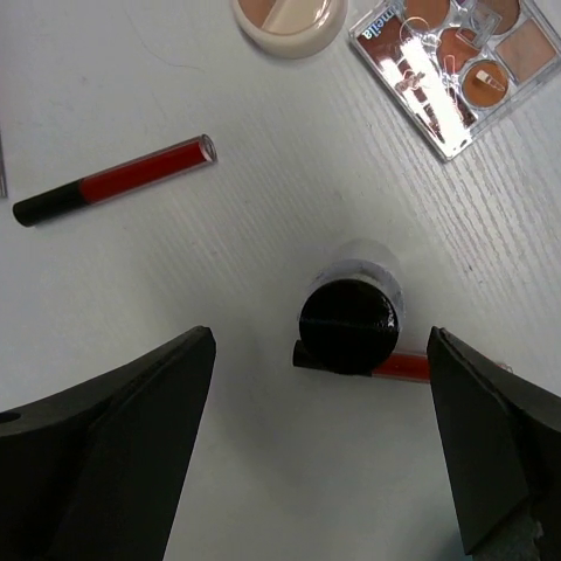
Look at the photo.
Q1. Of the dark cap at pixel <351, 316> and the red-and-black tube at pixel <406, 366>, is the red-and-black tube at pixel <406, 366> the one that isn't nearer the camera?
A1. yes

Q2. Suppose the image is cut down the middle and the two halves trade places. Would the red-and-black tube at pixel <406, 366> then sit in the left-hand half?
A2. yes

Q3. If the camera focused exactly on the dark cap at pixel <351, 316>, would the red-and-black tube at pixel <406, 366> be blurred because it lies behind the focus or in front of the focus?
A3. behind the focus

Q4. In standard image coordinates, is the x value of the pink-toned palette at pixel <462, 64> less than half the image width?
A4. no

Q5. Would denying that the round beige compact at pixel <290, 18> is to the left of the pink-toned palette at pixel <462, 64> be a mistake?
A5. yes

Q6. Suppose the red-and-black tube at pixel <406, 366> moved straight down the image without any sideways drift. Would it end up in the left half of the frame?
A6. no

